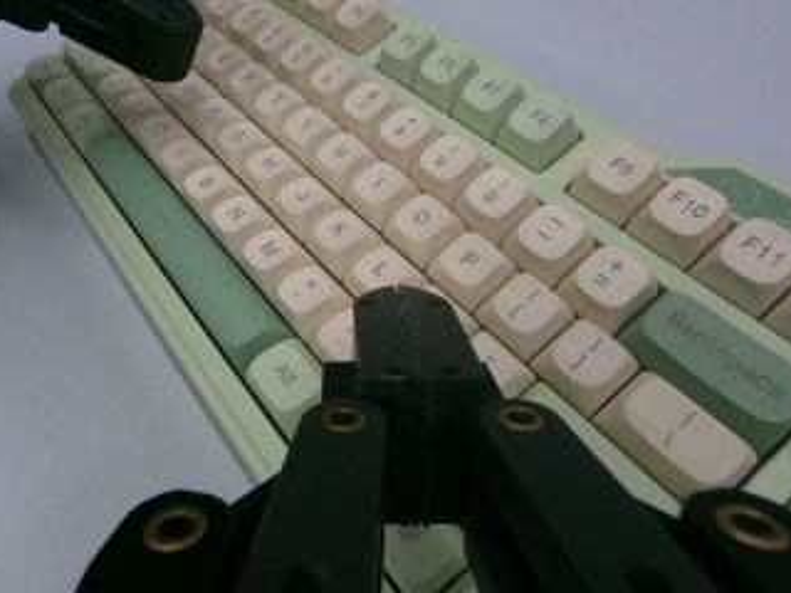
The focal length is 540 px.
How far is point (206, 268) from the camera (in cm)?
15.9
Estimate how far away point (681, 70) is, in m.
0.209
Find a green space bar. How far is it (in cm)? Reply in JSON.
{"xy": [248, 327], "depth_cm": 14.5}
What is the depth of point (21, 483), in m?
0.162
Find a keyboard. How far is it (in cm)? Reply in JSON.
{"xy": [352, 164], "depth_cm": 16.7}
